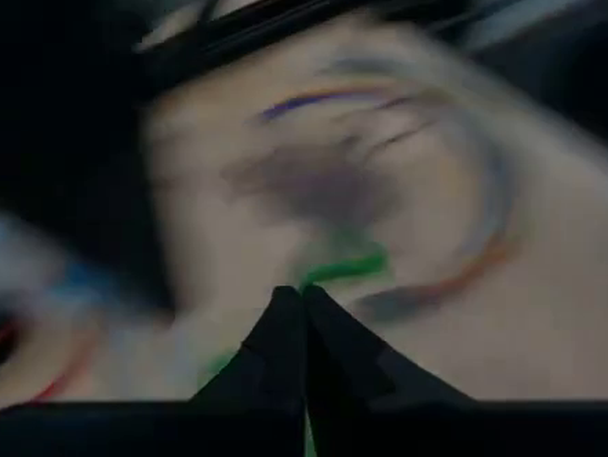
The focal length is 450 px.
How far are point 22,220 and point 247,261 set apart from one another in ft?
0.800

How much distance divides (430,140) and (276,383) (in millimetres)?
362

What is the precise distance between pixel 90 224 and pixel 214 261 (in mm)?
246

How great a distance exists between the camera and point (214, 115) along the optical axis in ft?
1.500

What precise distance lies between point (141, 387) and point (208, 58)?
1.193 ft

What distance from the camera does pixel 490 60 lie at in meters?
0.457

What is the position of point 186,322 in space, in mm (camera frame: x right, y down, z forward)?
(-83, 66, 310)

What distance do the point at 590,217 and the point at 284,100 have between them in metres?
0.284

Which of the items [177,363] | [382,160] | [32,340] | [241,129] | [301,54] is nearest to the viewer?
[177,363]

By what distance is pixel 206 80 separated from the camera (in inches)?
19.74

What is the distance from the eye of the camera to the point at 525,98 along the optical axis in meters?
0.411

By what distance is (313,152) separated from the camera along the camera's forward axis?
40.1 centimetres

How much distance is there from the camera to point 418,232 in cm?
33.4

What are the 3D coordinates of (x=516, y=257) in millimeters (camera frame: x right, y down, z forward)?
(142, 20, 312)

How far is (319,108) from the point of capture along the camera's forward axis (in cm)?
44.1

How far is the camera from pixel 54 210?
0.307 ft

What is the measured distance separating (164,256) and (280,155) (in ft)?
0.999

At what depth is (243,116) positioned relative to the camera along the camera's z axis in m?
0.450

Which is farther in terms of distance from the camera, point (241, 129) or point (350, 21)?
point (350, 21)

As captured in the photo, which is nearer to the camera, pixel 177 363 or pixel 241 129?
pixel 177 363

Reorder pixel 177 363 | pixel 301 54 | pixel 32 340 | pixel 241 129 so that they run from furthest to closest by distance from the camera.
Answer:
1. pixel 301 54
2. pixel 241 129
3. pixel 32 340
4. pixel 177 363

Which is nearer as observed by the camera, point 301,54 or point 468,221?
point 468,221

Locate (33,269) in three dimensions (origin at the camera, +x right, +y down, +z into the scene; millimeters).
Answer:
(-196, 30, 307)
